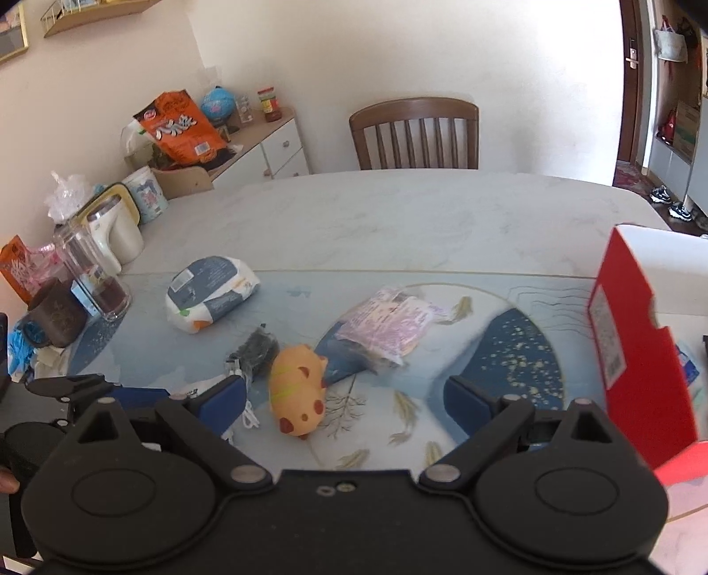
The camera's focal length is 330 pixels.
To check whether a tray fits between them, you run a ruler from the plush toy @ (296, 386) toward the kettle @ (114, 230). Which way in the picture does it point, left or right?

left

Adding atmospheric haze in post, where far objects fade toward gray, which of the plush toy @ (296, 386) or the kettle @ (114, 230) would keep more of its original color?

the plush toy

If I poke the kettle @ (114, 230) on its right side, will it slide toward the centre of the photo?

no

